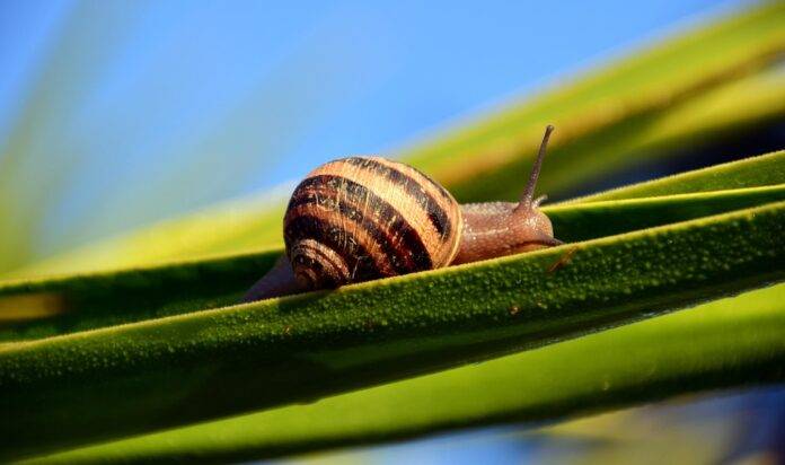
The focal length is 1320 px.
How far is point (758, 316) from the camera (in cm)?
17.5
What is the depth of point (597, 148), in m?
0.244
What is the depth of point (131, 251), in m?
0.255
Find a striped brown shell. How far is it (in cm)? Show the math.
Position in the image: (369, 222)
Endpoints: (285, 231), (459, 213)
Size in pixels = √((459 − 285)² + (231 − 213)²) = 175 px
Actual size ≈ 2.8 cm
Depth = focal length × actual size / size in pixels = 1320 × 2.8 / 175 = 21.1 cm
